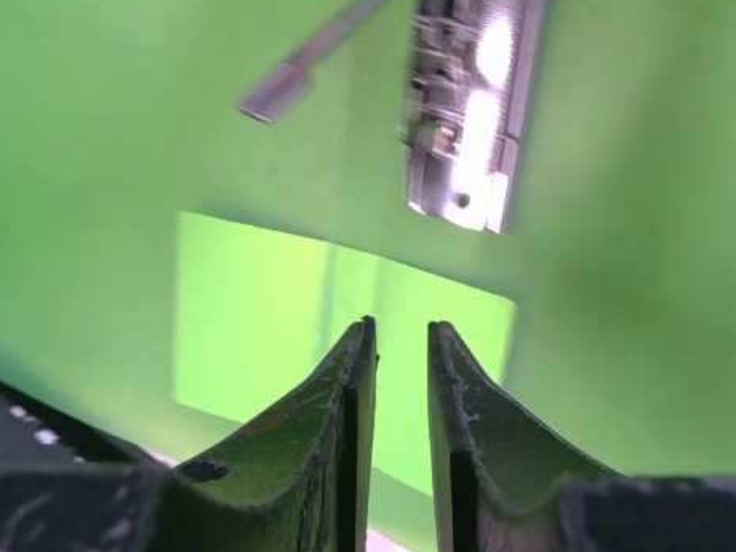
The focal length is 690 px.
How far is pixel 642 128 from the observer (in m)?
0.16

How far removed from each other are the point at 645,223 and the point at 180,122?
0.488ft

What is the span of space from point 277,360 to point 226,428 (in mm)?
39

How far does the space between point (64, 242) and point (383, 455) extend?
14.7cm

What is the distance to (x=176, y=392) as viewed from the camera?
26.3 cm

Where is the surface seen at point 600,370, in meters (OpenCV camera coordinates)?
(0.062, 0.025, 0.180)

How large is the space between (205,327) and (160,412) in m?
0.05

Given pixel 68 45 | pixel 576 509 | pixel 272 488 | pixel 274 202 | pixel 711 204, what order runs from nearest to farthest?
pixel 576 509, pixel 272 488, pixel 711 204, pixel 274 202, pixel 68 45

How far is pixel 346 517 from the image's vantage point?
81 millimetres

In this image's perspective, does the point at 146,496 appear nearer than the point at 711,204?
Yes

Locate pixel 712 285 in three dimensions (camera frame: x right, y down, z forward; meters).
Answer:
(0.083, 0.002, 0.161)

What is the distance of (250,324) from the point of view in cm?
23.6

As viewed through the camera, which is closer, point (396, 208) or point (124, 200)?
point (396, 208)

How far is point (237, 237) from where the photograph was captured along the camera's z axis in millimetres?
229

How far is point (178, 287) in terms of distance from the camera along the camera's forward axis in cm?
24.8

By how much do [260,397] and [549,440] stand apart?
6.70 inches

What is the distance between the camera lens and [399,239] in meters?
0.20

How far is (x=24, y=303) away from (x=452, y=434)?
255 mm

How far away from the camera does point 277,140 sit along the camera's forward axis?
0.693ft

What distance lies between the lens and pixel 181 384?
10.26 inches

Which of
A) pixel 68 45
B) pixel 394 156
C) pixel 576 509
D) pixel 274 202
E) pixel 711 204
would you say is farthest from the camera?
pixel 68 45

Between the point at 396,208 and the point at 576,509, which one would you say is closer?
the point at 576,509

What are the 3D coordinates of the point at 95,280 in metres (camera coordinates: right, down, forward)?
(-0.102, 0.001, 0.269)
